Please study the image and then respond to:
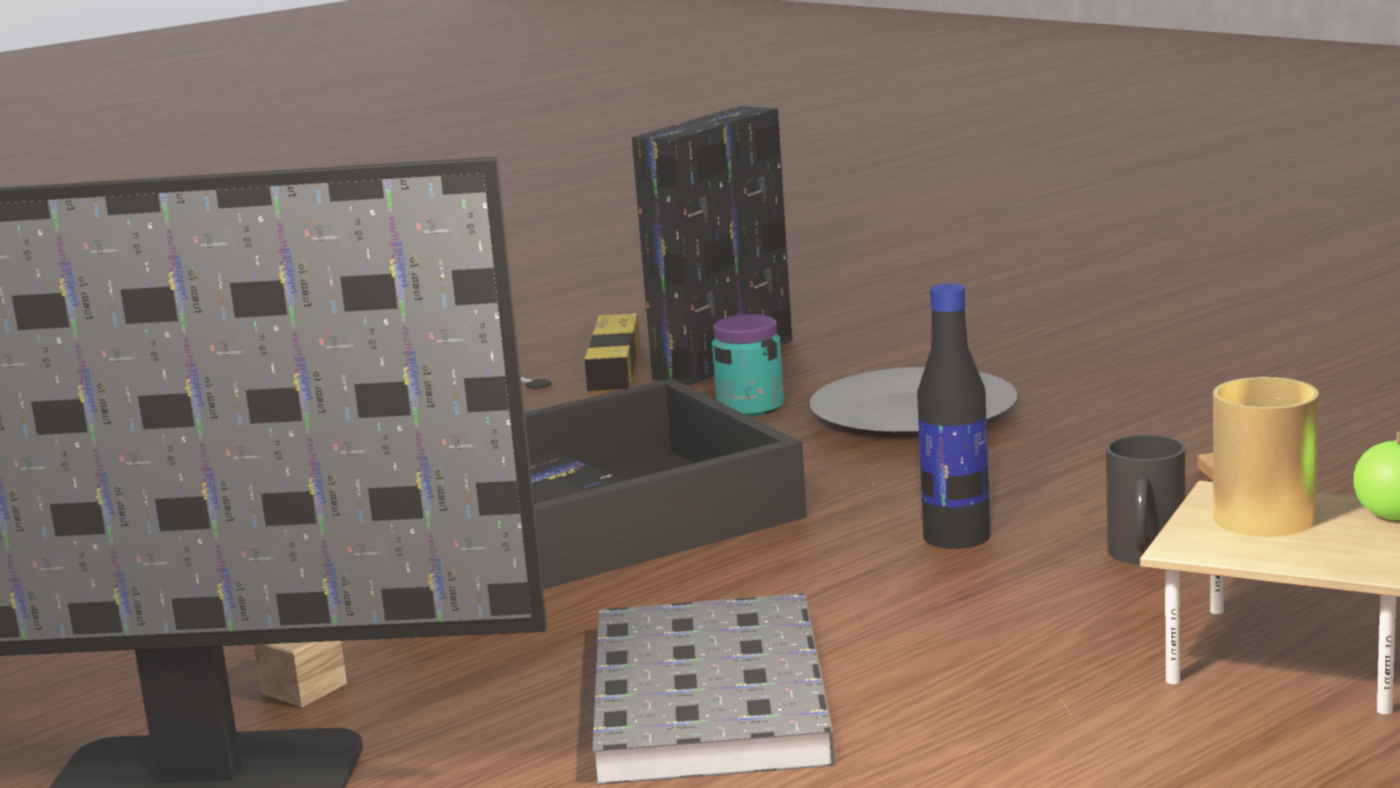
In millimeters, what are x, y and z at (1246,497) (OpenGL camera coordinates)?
(404, -77, -1505)

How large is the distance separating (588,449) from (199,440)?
719 millimetres

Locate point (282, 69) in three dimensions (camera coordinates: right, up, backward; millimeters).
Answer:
(-1051, 817, -5122)

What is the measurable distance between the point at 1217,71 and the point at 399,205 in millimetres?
3063

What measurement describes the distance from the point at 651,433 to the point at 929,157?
4.962ft

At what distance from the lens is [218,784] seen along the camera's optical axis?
4.787 ft

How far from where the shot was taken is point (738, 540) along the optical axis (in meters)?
1.86

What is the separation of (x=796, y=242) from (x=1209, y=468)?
3.685 feet

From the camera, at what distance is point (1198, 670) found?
5.049ft

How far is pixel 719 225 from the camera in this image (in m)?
2.32

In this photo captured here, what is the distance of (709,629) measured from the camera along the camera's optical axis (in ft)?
5.29

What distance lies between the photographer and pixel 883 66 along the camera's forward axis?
4450mm

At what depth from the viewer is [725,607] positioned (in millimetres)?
1650

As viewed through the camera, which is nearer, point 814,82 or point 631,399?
point 631,399

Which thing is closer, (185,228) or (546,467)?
(185,228)

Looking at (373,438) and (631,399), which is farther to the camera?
(631,399)

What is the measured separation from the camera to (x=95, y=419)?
1373 mm
